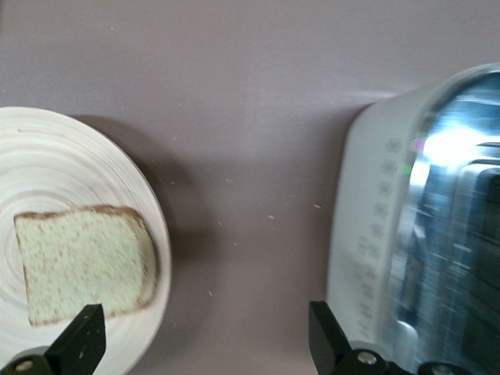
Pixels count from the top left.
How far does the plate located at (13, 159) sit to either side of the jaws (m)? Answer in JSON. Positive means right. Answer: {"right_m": -0.214}
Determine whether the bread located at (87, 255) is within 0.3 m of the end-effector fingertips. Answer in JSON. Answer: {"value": true}
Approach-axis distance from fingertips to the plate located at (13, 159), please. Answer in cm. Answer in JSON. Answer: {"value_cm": 20.9}
